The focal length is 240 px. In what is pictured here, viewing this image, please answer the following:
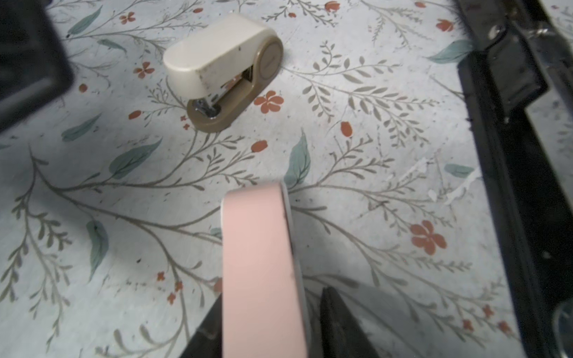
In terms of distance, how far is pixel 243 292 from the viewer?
0.235ft

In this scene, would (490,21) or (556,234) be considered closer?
(556,234)

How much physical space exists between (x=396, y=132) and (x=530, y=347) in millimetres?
94

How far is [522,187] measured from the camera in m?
0.104

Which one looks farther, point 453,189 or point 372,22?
point 372,22

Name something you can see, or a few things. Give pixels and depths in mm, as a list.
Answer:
- pink mini stapler (262, 270): 74 mm

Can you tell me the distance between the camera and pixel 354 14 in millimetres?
166

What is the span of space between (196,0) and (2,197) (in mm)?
179

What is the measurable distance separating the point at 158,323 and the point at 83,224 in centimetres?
6.3

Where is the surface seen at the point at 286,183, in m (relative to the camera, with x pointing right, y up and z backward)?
(0.000, -0.002, -0.121)

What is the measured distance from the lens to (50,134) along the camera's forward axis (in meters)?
0.140

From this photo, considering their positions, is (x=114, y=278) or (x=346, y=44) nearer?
(x=114, y=278)

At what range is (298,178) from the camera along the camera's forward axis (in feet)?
0.400

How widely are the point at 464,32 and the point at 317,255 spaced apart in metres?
0.167

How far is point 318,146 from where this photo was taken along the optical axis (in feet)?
0.420

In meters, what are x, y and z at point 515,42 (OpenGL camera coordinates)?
(0.107, 0.060, -0.110)

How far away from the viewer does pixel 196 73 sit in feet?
0.330

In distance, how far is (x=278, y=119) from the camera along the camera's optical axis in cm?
13.6
